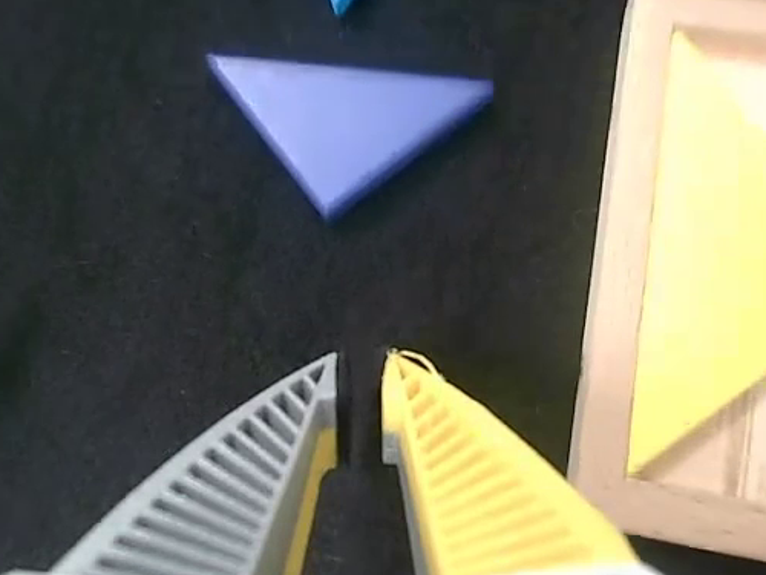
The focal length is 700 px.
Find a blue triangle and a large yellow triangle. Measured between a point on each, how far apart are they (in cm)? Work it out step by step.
Blue triangle: pixel (342, 124), depth ≈ 15.3 cm
Large yellow triangle: pixel (757, 266), depth ≈ 14.6 cm
Difference in the image plane ≈ 9.2 cm
Depth difference = 15.3 - 14.6 = 0.7 cm
Distance = √(difference in the image plane² + depth difference²) = √(9.2² + 0.7²) = 9.2 cm
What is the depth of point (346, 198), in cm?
15.0
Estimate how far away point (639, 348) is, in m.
0.14
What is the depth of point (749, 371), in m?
0.14
